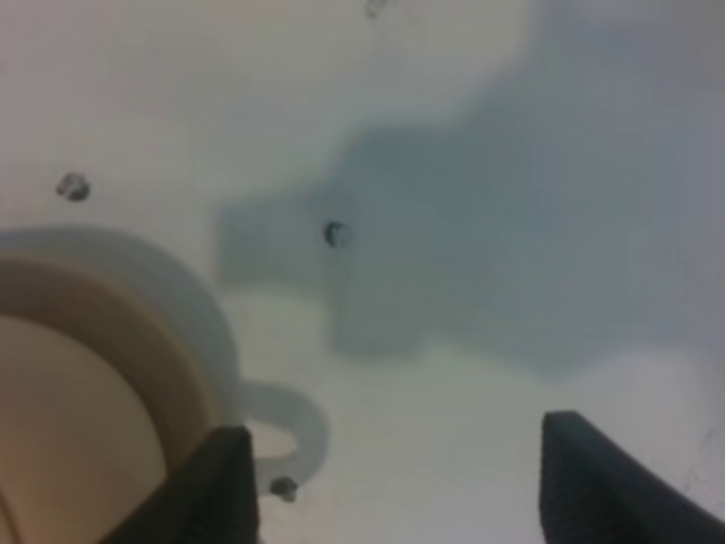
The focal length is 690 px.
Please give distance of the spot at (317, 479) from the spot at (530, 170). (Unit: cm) Around 10.5 centimeters
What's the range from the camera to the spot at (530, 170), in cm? Around 19.0 centimeters
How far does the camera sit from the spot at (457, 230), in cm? Around 19.1 centimeters
